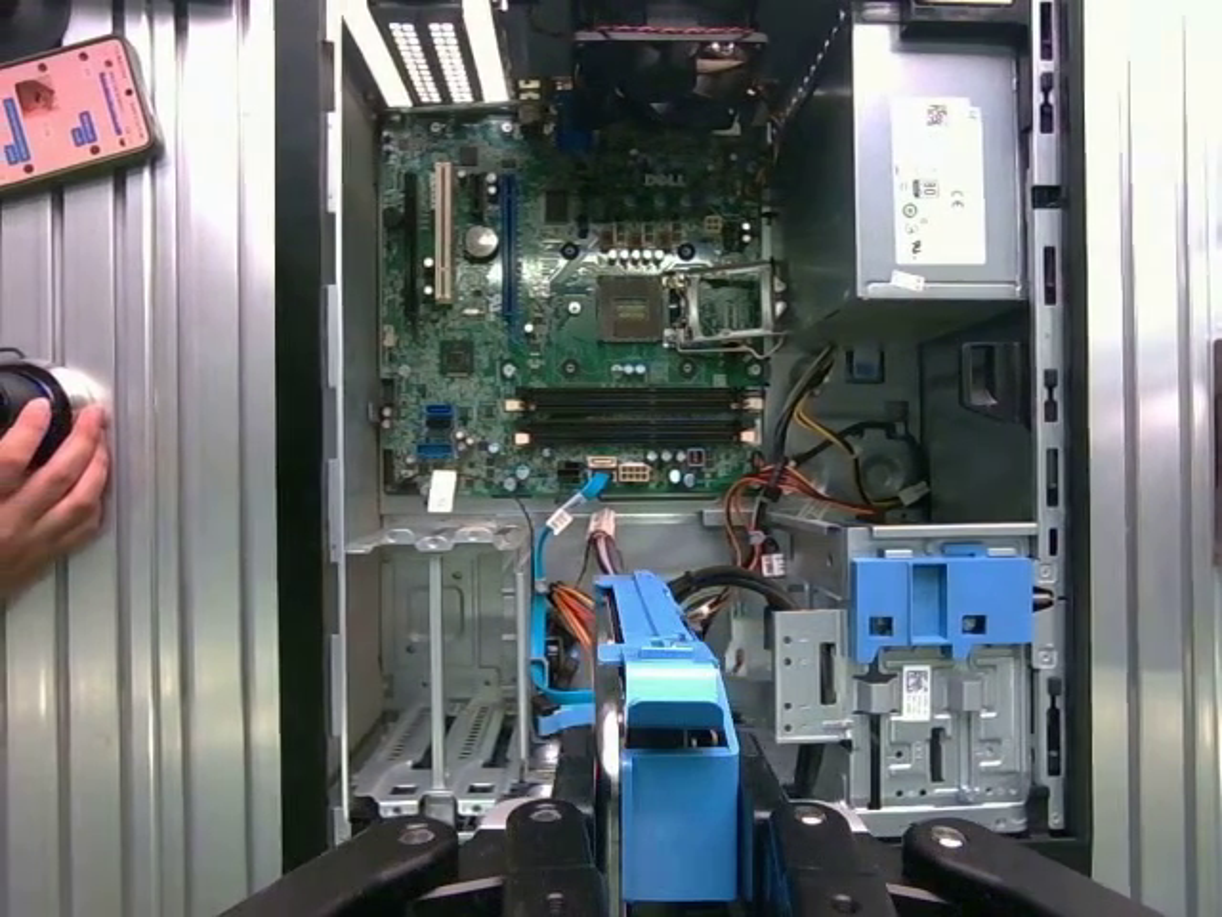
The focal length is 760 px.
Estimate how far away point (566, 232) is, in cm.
48.3
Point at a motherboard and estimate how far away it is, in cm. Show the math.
Location: (583, 285)
Edges: (383, 300), (776, 303)
Span in pixels = √((776 − 383)² + (303 − 300)²) = 393 px
Actual span ≈ 24.6 cm
Depth = focal length × actual span / span in pixels = 760 × 24.6 / 393 = 47.6 cm
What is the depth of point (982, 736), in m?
0.34
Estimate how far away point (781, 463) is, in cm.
45.3
